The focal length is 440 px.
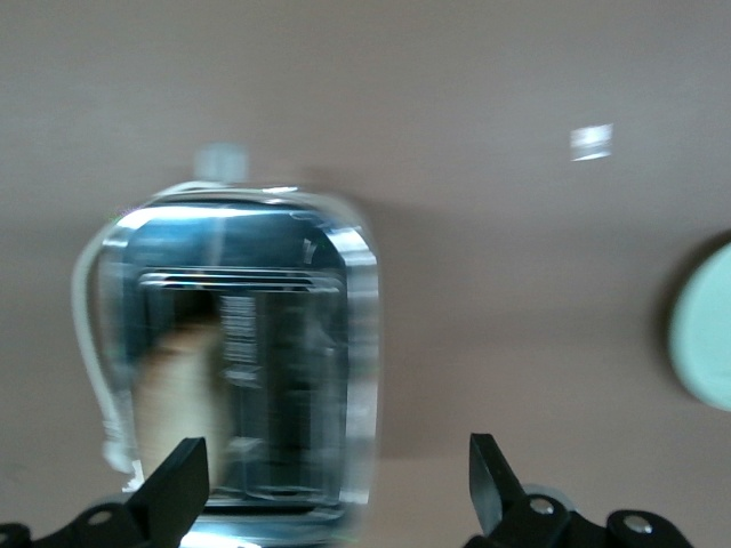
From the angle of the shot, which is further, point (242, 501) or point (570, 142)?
point (570, 142)

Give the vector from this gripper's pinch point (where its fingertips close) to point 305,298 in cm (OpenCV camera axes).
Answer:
(-2.7, -5.1, 9.6)

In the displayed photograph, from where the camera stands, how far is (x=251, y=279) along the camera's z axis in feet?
0.84

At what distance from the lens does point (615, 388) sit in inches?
18.86

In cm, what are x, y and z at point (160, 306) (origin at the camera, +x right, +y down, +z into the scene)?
(-12.5, 1.7, 26.4)

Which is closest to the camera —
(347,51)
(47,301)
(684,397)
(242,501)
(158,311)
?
(158,311)

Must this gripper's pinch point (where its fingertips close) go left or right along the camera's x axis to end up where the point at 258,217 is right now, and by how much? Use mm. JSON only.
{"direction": "left", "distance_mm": 52}

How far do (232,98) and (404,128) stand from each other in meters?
0.16

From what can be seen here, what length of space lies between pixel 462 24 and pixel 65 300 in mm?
467

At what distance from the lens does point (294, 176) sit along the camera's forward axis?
1.384ft

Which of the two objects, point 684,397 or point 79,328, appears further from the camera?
point 684,397

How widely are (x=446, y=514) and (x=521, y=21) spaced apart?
52.1cm

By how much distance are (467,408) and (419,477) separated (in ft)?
0.33

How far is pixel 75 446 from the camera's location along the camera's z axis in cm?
47.8

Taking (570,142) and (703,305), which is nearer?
(570,142)

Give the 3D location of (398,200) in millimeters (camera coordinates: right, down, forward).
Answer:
(28, -76, 430)

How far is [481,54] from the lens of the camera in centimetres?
40.3

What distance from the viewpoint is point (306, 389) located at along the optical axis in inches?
10.83

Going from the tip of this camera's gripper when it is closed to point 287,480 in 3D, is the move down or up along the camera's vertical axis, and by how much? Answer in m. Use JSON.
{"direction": "down", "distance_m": 0.071}

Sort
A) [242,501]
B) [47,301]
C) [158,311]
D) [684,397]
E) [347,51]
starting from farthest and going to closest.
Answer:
[684,397] > [47,301] > [347,51] > [242,501] > [158,311]

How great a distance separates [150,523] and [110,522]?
1.4 cm

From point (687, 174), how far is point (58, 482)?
0.74m

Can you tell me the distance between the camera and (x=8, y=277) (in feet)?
1.43

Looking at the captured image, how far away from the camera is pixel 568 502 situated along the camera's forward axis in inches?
20.04

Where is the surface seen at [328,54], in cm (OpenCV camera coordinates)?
(-3.7, -20.4, 40.0)

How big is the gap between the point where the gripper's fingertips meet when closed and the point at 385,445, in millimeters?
347

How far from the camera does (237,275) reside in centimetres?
25.5
